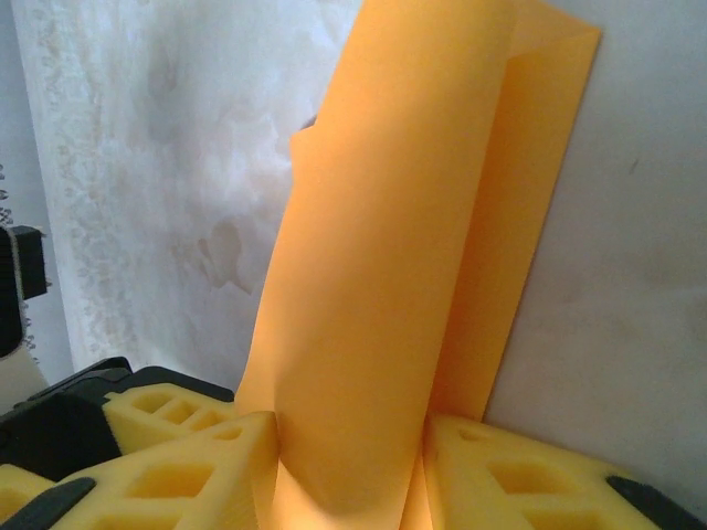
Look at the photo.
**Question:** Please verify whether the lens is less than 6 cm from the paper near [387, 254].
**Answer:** Nope

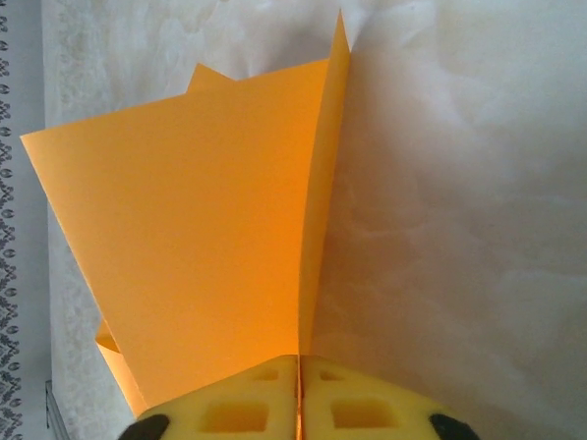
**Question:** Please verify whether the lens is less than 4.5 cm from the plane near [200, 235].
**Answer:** Nope

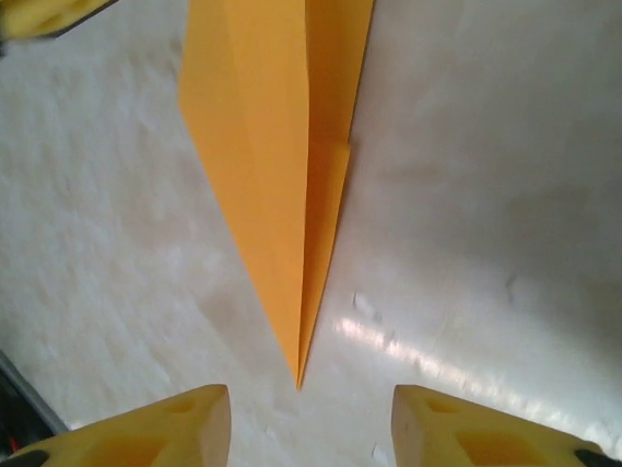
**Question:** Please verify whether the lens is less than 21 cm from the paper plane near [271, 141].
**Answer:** Yep

